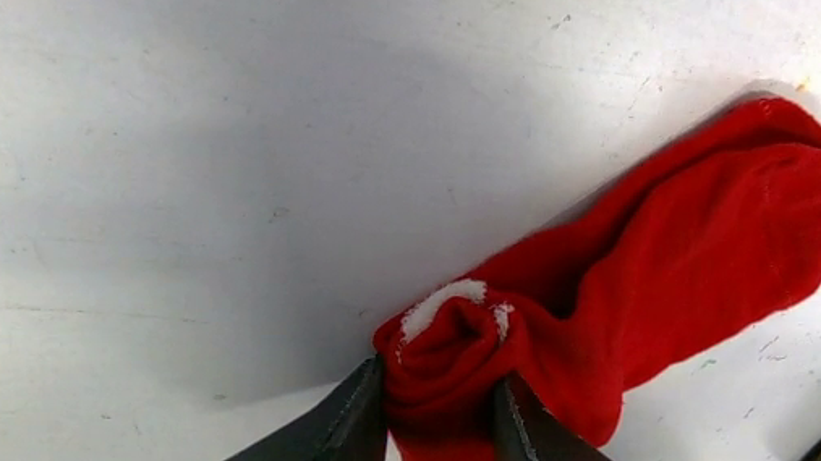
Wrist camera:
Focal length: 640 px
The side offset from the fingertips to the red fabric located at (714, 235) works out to 2.7 in right.
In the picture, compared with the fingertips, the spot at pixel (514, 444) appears lower.
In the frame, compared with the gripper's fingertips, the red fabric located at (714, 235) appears higher.
